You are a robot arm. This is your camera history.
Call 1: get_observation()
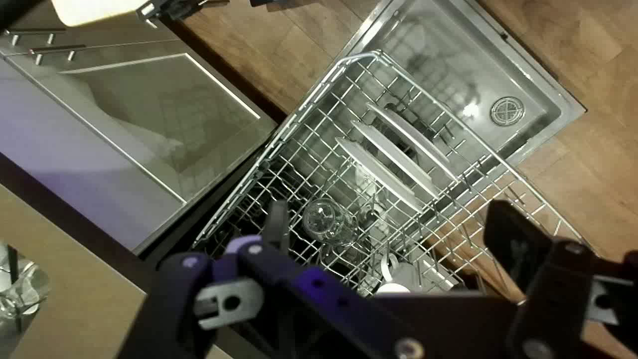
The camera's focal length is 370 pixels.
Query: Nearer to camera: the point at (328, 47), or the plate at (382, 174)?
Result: The plate at (382, 174) sits closer.
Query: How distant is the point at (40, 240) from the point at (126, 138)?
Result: Around 10.5 in, point to point.
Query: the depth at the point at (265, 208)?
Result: 32.0 in.
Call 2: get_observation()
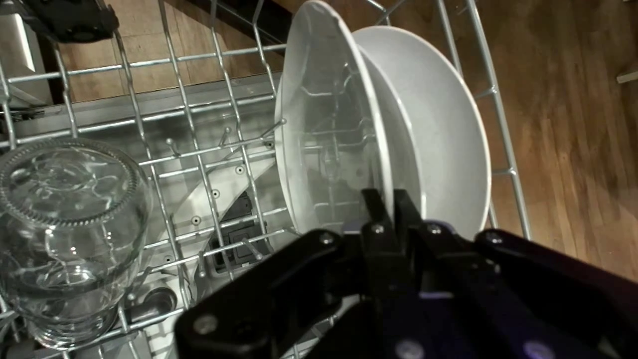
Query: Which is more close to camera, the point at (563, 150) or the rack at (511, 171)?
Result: Closer: the rack at (511, 171)
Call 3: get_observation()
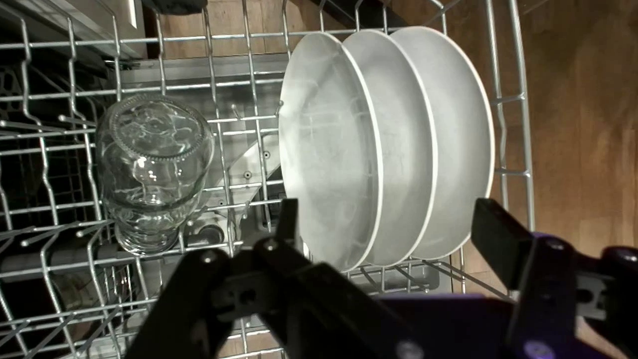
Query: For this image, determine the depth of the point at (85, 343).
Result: About 14.8 in from the camera.
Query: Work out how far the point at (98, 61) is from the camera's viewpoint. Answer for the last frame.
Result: Close to 27.3 in.
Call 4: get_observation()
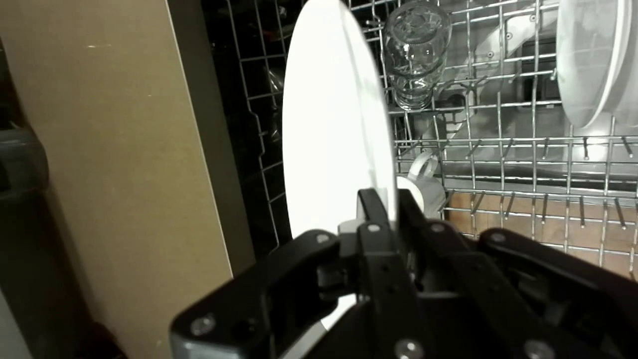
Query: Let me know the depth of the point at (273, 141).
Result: It's about 23.5 in away.
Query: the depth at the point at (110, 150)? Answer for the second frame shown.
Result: Close to 8.2 in.
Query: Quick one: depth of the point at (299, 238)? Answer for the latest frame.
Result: Looks like 4.8 in.
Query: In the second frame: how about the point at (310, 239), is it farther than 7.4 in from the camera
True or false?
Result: false
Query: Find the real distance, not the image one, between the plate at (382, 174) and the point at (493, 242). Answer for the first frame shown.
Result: Around 15.9 in, point to point.
